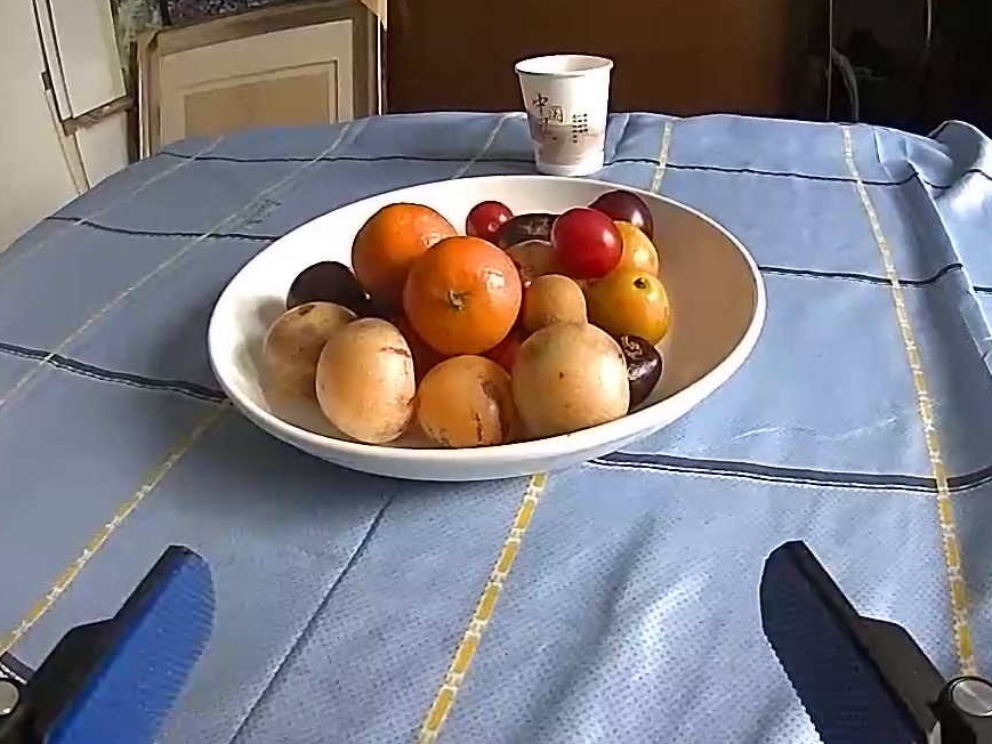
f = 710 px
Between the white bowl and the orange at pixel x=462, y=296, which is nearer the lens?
The orange

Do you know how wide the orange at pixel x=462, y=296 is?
4.5 cm

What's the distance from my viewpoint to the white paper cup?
48.6 cm

